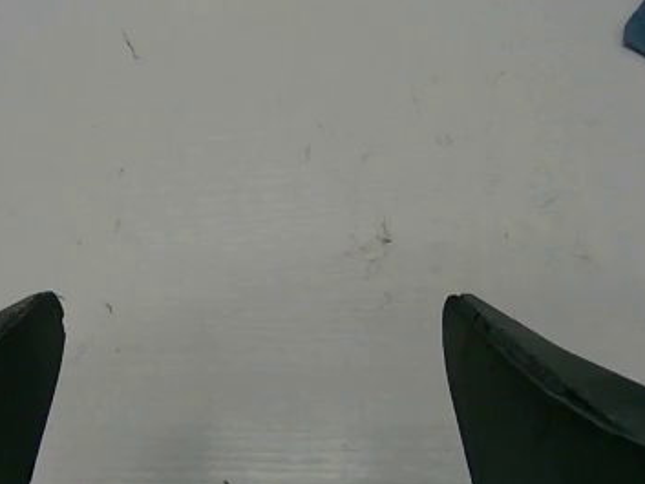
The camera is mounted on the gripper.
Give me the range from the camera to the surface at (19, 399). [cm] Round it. 12 cm
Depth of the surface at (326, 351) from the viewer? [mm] 226 mm
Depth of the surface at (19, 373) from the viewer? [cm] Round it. 12 cm
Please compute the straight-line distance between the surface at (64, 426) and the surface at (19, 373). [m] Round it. 0.10 m
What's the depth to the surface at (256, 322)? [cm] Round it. 23 cm
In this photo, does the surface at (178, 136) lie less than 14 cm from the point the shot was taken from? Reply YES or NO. NO
